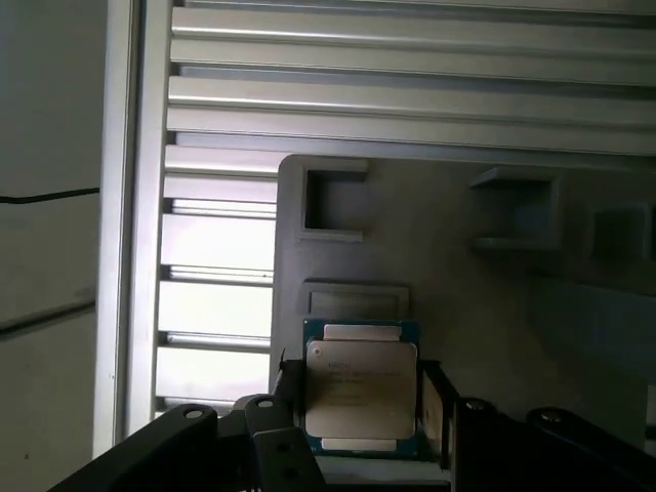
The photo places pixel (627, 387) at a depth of 23.2 cm.
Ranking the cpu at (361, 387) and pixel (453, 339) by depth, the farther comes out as pixel (453, 339).
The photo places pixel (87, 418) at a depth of 111.5 cm.
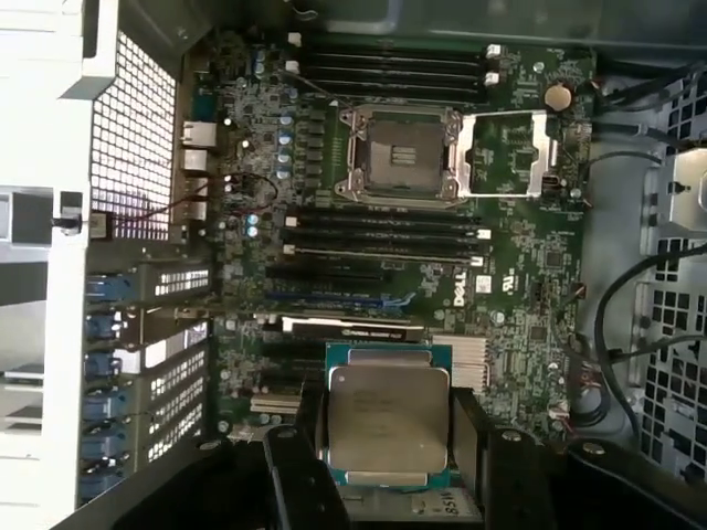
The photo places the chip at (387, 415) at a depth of 15.5 cm.
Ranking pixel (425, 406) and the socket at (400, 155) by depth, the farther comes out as the socket at (400, 155).
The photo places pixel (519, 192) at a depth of 33.7 cm.
